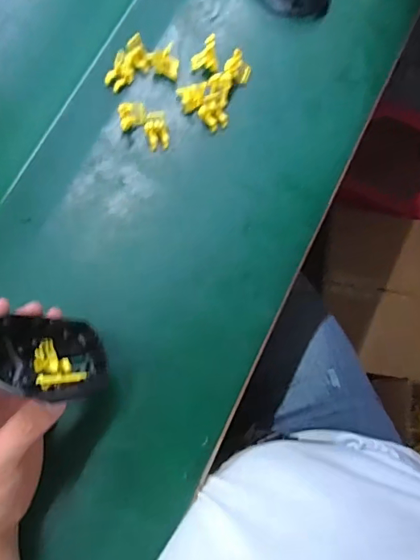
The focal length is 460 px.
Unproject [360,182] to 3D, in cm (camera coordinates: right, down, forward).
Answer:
(30.8, -20.1, 99.7)

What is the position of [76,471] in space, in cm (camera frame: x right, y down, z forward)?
(-12.0, 17.2, 40.0)

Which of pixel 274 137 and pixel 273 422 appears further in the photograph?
pixel 273 422

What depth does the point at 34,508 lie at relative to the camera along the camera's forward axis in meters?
0.378

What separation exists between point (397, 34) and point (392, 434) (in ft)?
1.533

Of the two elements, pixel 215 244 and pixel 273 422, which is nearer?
pixel 215 244

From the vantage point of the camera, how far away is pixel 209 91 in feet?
1.639

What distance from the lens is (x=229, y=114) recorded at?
514 millimetres

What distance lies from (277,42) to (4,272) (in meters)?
0.394

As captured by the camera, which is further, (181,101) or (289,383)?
(289,383)

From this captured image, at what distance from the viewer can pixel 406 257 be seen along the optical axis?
45.36 inches

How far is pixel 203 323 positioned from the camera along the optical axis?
461 millimetres

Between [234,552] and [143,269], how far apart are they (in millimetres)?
267

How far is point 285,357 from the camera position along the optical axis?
0.593m

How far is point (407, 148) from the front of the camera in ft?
3.033

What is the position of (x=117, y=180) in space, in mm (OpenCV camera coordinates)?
(-98, -103, 481)

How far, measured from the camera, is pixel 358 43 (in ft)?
1.795

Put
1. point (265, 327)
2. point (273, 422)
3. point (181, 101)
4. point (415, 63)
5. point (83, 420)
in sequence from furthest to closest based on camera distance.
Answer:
point (415, 63)
point (273, 422)
point (181, 101)
point (265, 327)
point (83, 420)

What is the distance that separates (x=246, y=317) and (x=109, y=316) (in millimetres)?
137

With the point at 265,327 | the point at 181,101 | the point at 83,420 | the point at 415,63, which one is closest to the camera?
the point at 83,420

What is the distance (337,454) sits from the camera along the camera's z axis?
413mm

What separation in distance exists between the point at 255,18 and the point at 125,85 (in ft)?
0.565
